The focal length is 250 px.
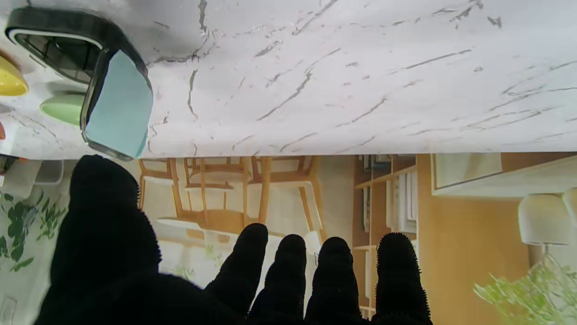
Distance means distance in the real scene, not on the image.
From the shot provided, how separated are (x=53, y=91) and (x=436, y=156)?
1.796 ft

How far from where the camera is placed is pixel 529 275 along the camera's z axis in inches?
14.89

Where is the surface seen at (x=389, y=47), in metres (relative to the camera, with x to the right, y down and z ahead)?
(0.066, -0.076, 0.172)

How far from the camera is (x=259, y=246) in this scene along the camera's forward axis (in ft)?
0.416

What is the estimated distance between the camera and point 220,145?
45.0cm

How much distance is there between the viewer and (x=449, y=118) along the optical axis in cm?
27.2

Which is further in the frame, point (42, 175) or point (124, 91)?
point (42, 175)

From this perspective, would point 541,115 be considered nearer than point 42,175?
Yes

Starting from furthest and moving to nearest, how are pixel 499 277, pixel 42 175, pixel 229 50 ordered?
pixel 42 175, pixel 499 277, pixel 229 50

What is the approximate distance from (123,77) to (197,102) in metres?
0.111

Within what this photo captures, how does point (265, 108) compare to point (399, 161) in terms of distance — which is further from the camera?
point (399, 161)

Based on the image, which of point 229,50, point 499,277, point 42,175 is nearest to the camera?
point 229,50

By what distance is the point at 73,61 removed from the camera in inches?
7.01

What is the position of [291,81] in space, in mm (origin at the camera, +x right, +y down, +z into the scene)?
(3, -69, 221)

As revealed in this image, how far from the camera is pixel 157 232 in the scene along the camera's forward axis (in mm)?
722

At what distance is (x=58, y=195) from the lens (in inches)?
35.10

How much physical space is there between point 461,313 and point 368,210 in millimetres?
211

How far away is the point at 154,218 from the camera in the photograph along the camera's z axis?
0.728 metres

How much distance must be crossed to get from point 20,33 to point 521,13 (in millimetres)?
289

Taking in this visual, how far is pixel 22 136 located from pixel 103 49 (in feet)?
1.776

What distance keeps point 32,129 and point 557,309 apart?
879 mm

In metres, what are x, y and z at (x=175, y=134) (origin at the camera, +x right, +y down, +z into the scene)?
(-0.179, -0.045, 0.399)

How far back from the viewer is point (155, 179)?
2.373ft
